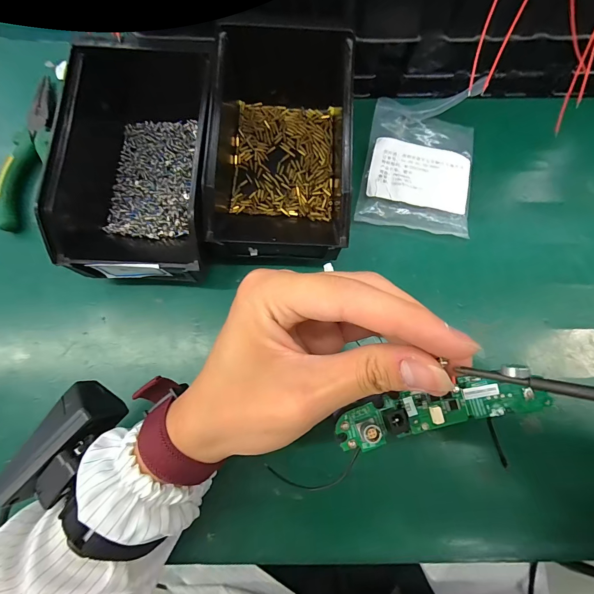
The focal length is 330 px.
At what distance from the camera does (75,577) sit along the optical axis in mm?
168

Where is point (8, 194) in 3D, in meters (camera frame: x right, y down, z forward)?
(-0.240, -0.086, 0.272)

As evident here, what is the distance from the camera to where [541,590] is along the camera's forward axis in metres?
0.347

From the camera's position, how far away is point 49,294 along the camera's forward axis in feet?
0.895

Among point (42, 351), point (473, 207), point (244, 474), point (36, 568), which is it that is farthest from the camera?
point (473, 207)

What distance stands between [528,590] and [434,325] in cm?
42.4

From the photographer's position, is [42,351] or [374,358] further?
[42,351]

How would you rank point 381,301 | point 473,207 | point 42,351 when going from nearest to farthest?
point 381,301, point 42,351, point 473,207

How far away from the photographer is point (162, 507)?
169mm

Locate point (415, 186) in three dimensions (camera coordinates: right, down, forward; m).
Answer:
(0.107, -0.100, 0.295)

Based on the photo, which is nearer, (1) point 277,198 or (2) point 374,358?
(2) point 374,358

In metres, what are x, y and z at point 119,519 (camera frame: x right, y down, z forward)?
(-0.086, 0.107, 0.157)

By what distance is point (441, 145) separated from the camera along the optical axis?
30.0 cm

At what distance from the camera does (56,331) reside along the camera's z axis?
10.46 inches

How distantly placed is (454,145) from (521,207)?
0.280 ft

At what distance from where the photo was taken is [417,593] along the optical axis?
336 millimetres

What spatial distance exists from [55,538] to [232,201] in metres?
0.252

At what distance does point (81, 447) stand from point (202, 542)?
0.116 m

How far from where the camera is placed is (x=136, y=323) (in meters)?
0.271

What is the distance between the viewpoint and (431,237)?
287 mm

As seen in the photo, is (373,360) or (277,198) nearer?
(373,360)

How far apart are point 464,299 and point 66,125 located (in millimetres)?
333

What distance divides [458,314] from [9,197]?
38.9cm
